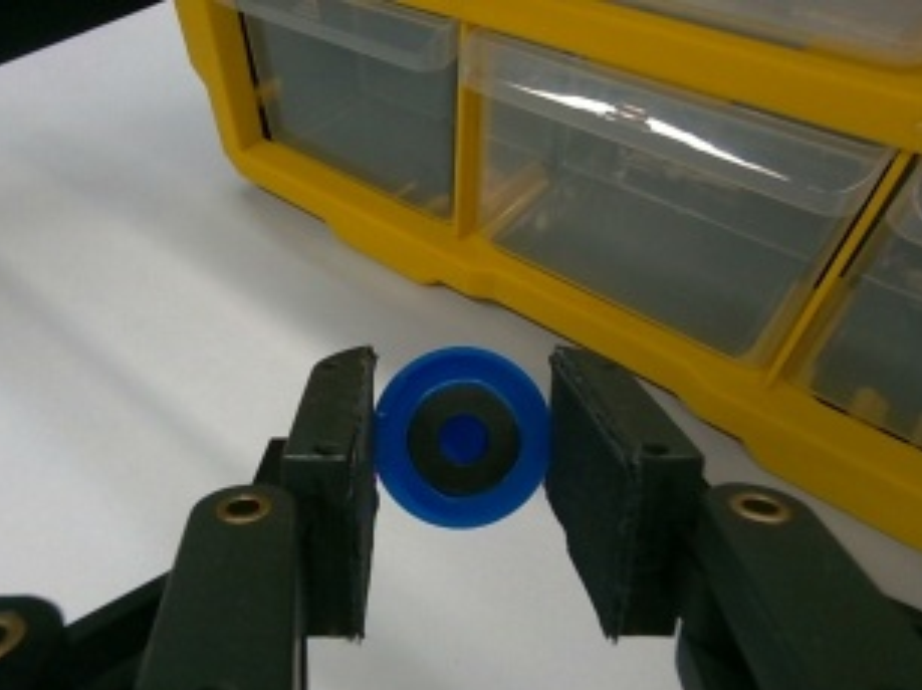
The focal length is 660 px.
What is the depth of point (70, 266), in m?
0.292
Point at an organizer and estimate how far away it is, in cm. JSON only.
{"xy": [643, 185], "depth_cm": 19.9}
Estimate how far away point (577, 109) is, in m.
0.181
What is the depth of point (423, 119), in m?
0.239
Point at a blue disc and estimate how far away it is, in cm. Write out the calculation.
Position in the image: (465, 369)
Endpoints: (462, 348), (462, 525)
Size in the image = 525 - 348 = 177 px
True size ≈ 2.4 cm
Distance from the camera = focal length · true size / size in the image = 660 · 2.4 / 177 = 8.9 cm
